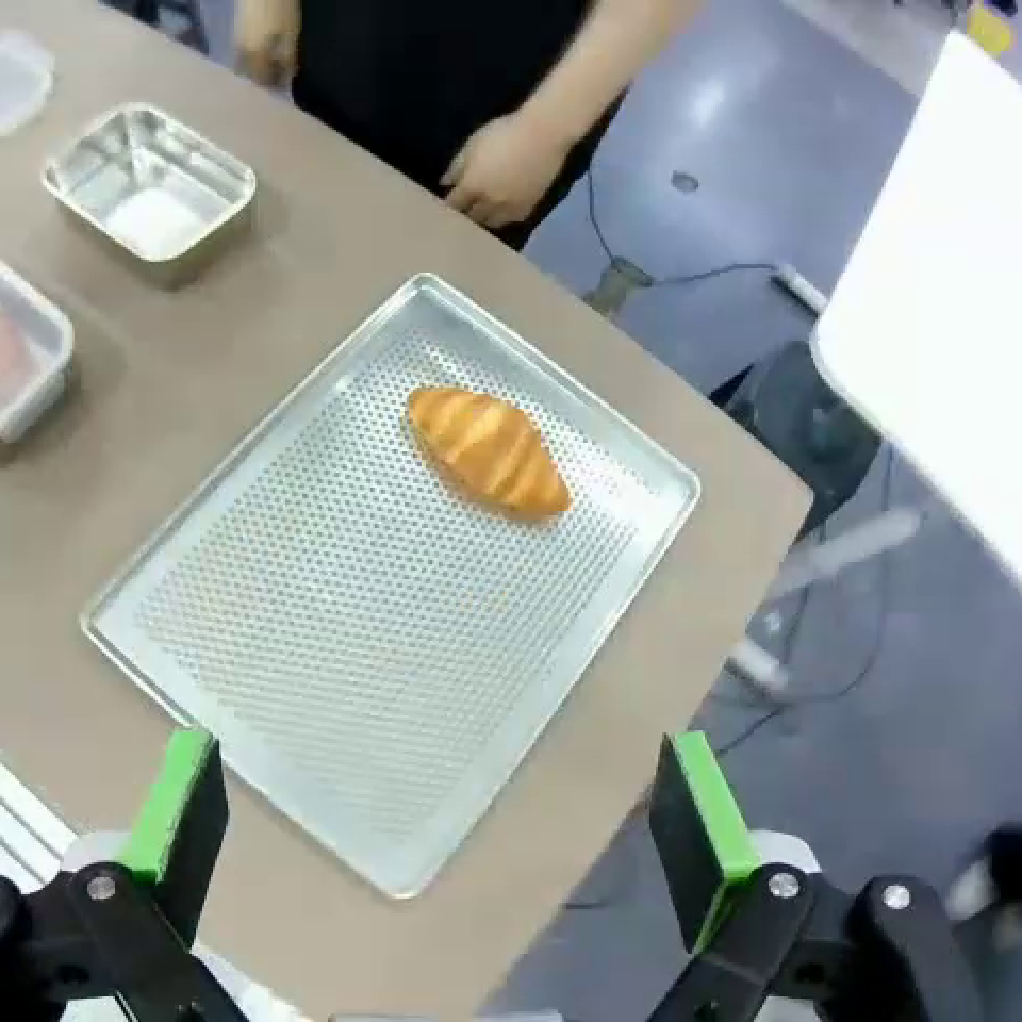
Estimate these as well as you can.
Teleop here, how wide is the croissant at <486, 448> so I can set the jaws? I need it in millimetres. ~84mm.
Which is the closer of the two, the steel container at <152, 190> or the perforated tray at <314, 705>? The perforated tray.
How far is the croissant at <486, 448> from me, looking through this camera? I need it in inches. ~22.0in.
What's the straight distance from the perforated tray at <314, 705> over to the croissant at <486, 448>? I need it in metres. ~0.222m.
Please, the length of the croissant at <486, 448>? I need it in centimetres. ~13.7cm.
